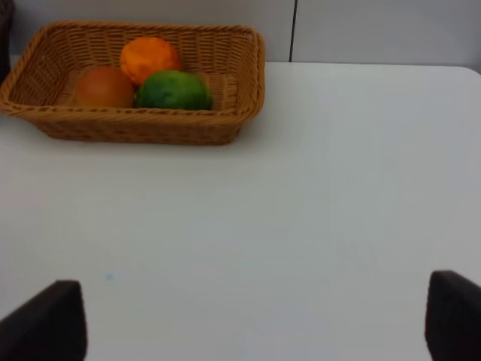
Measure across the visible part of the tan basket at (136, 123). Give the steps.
Real size: about 29.4 cm
Opposite edges: (5, 78), (265, 86)
Size in the image = sqrt((265 - 5)^2 + (86 - 78)^2) = 260 px
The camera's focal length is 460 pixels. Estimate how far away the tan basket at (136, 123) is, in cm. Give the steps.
Distance = focal length * real size / size in the image = 460 * 29.4 / 260 = 52.0 cm
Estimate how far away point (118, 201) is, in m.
0.496
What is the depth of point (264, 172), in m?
0.527
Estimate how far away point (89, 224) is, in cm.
47.5
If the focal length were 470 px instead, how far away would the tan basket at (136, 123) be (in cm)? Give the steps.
Distance = focal length * real size / size in the image = 470 * 29.4 / 260 = 53.1 cm
